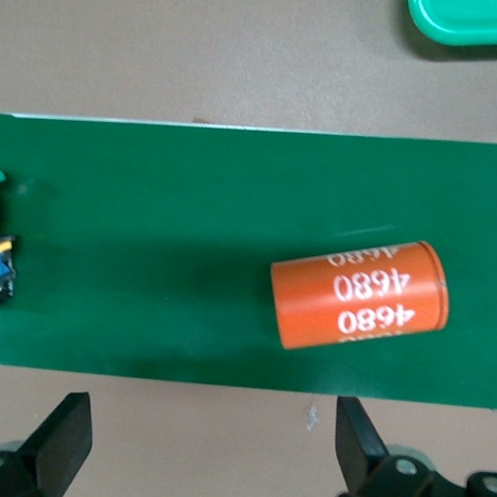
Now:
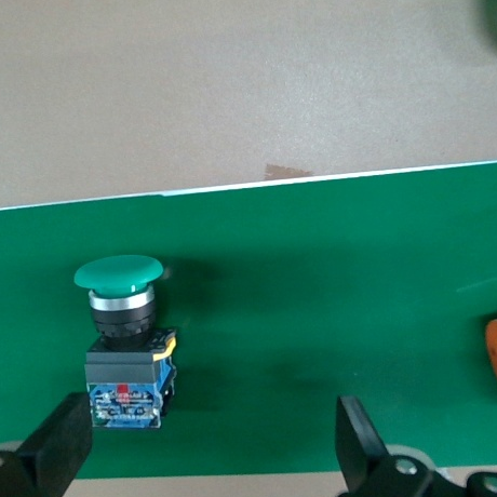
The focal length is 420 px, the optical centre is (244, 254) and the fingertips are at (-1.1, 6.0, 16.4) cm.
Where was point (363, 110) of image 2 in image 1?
[284, 82]
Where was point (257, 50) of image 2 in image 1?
[199, 11]
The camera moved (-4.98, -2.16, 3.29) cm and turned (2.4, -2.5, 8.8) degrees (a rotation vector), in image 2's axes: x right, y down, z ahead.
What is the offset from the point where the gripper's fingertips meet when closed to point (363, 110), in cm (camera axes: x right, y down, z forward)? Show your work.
Match in image 1: (284, 82)
Lens distortion: small
Without the rotation = (284, 82) rotated by (-2.4, 2.5, -8.8) degrees = (277, 96)
Parallax in x = 277 - 363 = -86 px
Pixels from centre = 277 - 244 = 33 px
Depth = (focal length · move right - pixels from centre · move ahead) / parallax = (420 · (-4.98) - 33 · 3.29) / (-86) = (-2091.6 - 108.57) / (-86) = -2200.17 / (-86) = 25.6 cm
Right of the camera = (x - centre x) · depth / focal length = (363 - 244) · 25.6 / 420 = 7.3 cm
Down from the camera = (y - centre y) · depth / focal length = (110 - 254) · 25.6 / 420 = -8.8 cm
From the fingertips = (right, down, depth) - fingertips = (7.3, -8.8, 25.6) - (-1.1, 6.0, 16.4) = (8.4, -14.8, 9.2) cm
Between the fingers? no
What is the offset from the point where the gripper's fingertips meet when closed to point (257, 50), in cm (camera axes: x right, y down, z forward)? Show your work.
Match in image 1: (199, 11)
Lens distortion: small
Without the rotation = (199, 11) rotated by (-2.4, 2.5, -8.8) degrees = (184, 43)
Parallax in x = 184 - 257 = -73 px
Pixels from centre = 184 - 244 = -60 px
Depth = (focal length · move right - pixels from centre · move ahead) / parallax = (420 · (-4.98) - (-60) · 3.29) / (-73) = (-2091.6 - (-197.4)) / (-73) = -1894.2 / (-73) = 25.9 cm
Right of the camera = (x - centre x) · depth / focal length = (257 - 244) · 25.9 / 420 = 0.8 cm
Down from the camera = (y - centre y) · depth / focal length = (50 - 254) · 25.9 / 420 = -12.6 cm
From the fingertips = (right, down, depth) - fingertips = (0.8, -12.6, 25.9) - (-1.1, 6.0, 16.4) = (1.9, -18.6, 9.5) cm
Between the fingers? no
